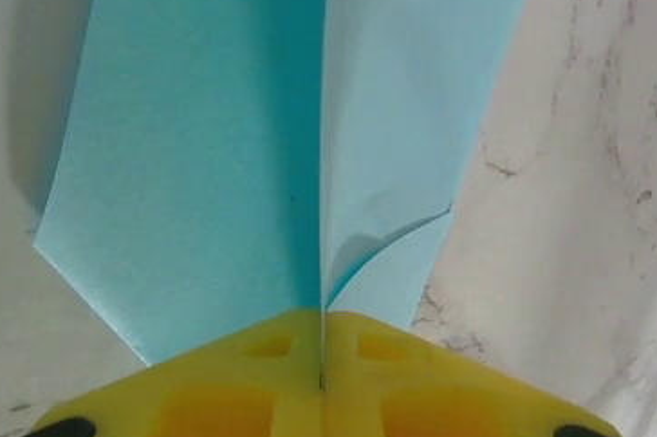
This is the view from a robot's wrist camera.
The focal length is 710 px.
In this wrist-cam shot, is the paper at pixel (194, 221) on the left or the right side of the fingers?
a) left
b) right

a) left

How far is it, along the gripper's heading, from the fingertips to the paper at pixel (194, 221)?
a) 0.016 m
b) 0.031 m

a) 0.016 m

